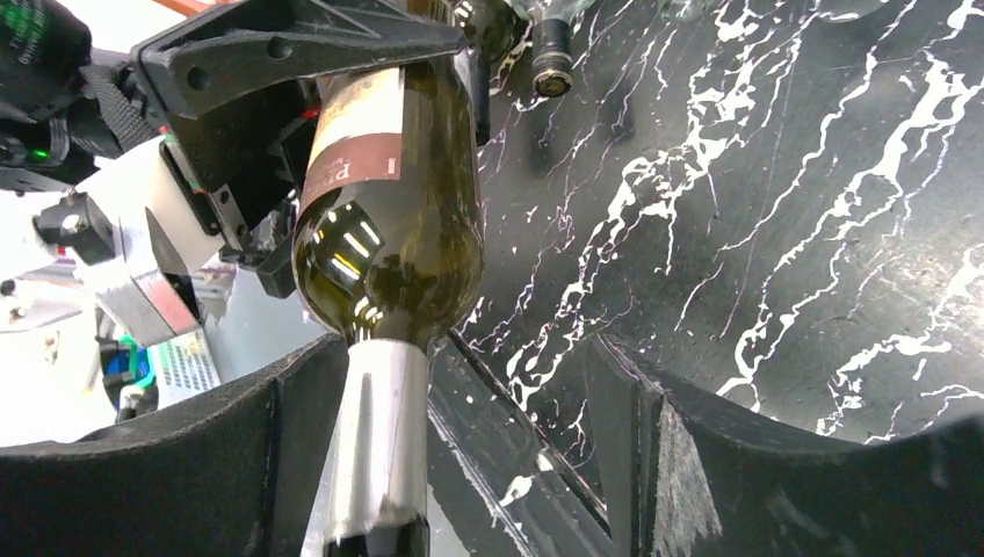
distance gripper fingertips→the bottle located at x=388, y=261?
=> 0.040 m, roughly.
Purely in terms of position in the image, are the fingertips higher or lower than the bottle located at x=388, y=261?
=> The fingertips are lower in the image.
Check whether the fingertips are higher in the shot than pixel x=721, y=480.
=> Yes.
